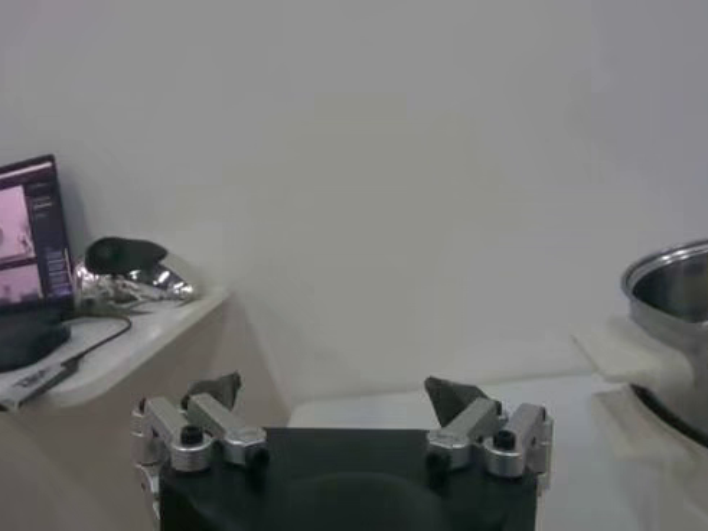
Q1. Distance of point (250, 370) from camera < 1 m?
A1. yes

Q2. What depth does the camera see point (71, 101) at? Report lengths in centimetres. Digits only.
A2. 70.5

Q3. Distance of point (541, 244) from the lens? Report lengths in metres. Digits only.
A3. 0.672

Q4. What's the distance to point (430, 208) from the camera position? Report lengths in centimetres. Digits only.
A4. 67.8

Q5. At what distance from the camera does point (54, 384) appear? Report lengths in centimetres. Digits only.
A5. 40.8

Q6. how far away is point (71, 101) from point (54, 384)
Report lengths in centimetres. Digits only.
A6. 49.9

